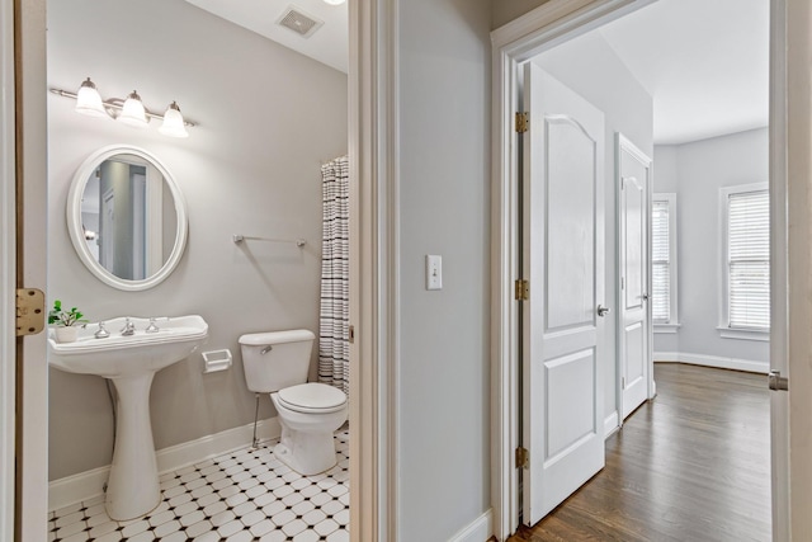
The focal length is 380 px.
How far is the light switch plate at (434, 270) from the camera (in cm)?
141.0
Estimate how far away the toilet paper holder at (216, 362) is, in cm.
233.0
